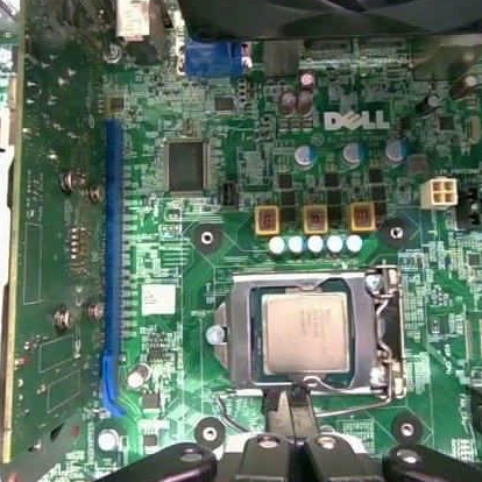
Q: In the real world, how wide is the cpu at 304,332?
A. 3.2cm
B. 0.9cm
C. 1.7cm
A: A
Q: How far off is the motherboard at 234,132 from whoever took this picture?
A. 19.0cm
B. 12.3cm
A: A
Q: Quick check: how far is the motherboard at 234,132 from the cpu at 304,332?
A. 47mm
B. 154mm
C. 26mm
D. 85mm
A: D
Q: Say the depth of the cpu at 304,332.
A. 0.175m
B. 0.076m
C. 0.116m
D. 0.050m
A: A
